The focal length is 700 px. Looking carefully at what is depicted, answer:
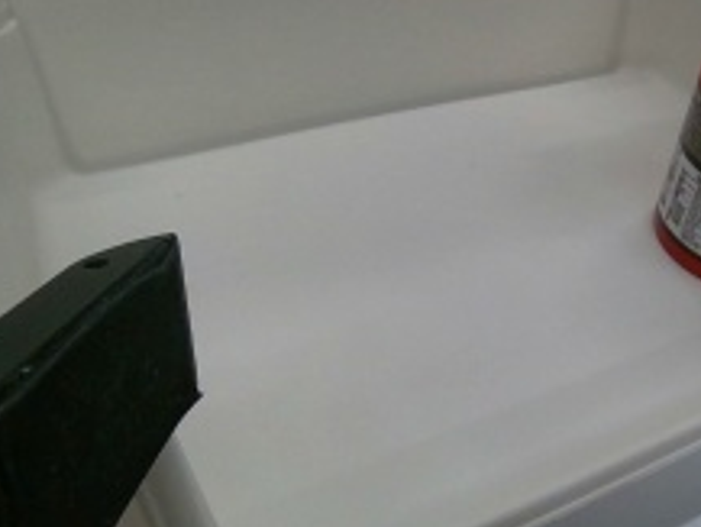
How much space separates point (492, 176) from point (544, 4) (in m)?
0.093

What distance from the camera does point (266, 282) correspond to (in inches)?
9.04

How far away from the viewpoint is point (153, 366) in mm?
87

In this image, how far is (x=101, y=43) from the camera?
253mm

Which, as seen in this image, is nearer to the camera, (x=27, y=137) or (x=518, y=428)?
(x=518, y=428)

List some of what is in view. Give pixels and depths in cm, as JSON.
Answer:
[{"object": "tray", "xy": [305, 21], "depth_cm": 27.2}]

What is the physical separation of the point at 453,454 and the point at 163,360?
11.1cm

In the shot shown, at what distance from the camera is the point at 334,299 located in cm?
22.3

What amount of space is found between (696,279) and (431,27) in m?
0.149

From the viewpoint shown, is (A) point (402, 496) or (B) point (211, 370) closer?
(A) point (402, 496)

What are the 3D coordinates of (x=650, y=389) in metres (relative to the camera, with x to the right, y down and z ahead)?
(0.086, 0.036, 0.192)

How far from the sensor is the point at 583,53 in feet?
1.052

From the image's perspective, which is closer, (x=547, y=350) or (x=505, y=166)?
(x=547, y=350)

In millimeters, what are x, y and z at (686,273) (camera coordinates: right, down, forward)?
(114, 3, 225)

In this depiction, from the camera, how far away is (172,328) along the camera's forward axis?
92mm

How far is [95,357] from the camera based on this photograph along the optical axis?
0.247ft

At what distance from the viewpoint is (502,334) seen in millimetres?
211

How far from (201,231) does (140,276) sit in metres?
0.166
